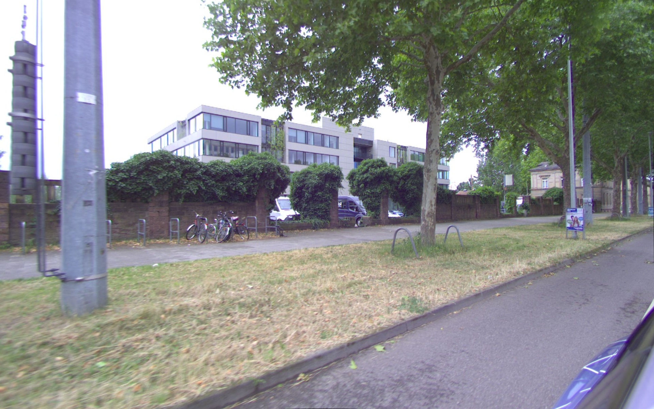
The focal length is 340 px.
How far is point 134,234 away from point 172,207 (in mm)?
1688

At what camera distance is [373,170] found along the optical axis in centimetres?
2213

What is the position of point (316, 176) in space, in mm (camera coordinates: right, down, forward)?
(-331, -1309, 19048)

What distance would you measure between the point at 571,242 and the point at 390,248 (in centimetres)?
675

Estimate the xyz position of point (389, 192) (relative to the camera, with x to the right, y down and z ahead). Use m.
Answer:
(4.49, -0.56, 22.77)

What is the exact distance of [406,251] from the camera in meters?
9.39

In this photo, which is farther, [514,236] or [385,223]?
[385,223]

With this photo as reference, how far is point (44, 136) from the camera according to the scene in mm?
4027

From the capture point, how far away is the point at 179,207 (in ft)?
45.9

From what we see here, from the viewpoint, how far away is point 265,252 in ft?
32.0

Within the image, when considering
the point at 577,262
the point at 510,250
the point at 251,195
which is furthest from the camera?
the point at 251,195

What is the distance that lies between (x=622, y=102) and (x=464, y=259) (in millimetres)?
18302

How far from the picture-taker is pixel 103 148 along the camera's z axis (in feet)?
15.2

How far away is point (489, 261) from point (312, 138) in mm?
57353

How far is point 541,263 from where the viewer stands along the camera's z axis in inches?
296

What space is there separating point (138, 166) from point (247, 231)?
16.0 feet

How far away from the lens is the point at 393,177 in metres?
22.7

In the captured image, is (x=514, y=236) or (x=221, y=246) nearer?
(x=221, y=246)

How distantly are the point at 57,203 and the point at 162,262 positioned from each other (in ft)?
20.6

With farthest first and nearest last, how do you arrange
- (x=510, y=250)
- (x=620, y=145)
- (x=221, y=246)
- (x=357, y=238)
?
(x=620, y=145) > (x=357, y=238) > (x=221, y=246) > (x=510, y=250)

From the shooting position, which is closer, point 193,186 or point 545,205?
point 193,186

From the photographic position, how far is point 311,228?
1829 centimetres

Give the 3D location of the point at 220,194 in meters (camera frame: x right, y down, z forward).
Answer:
(-4.47, -0.24, 14.81)
